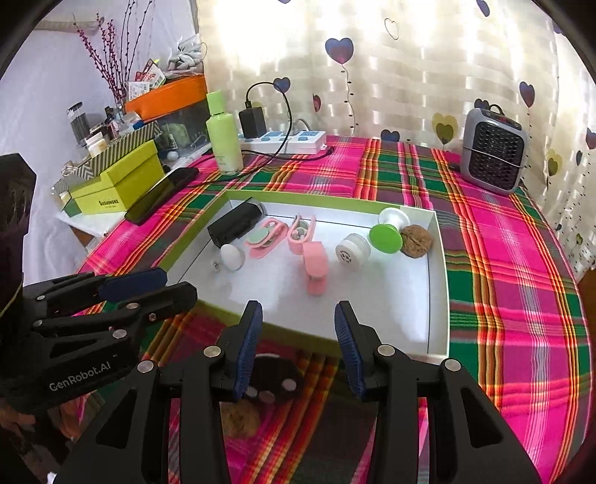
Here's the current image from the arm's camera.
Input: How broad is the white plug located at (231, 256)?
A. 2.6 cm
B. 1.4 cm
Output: A
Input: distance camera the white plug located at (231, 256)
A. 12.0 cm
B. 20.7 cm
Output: B
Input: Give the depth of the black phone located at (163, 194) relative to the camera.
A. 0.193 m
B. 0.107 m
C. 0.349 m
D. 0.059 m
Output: C
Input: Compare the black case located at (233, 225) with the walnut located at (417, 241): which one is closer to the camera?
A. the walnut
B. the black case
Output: A
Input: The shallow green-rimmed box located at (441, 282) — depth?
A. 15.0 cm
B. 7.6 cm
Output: A
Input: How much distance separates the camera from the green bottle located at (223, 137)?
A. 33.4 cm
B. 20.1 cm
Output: A
